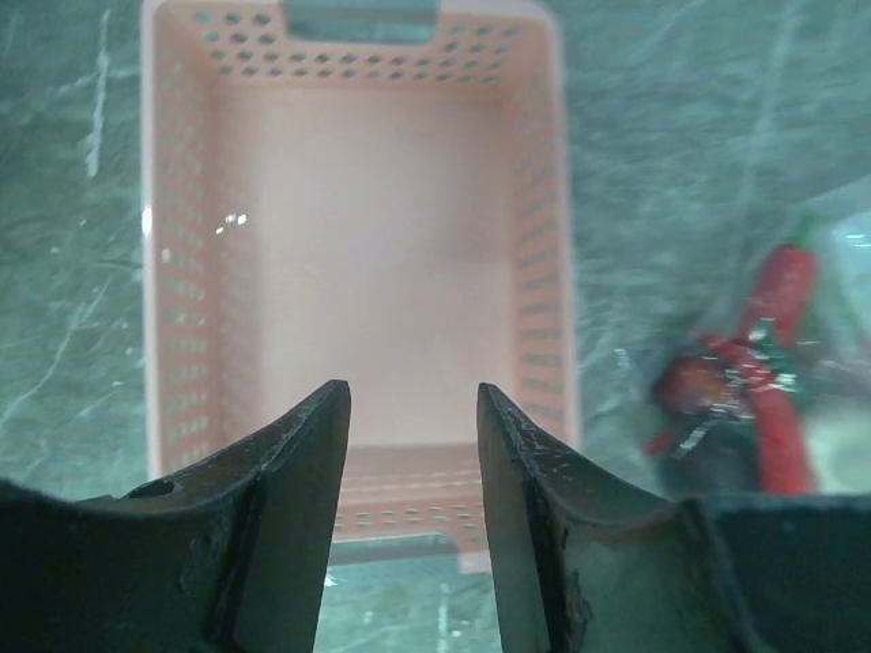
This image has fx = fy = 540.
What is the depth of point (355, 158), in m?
0.347
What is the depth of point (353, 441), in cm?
34.0
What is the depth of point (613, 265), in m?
0.371
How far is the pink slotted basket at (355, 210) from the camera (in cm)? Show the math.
Actual span: about 30.1 cm
Edge pixels: (361, 44), (361, 538)
Span in pixels = 538 - 44 = 494 px
Distance from the camera = focal length * actual span / span in pixels = 540 * 30.1 / 494 = 32.9 cm
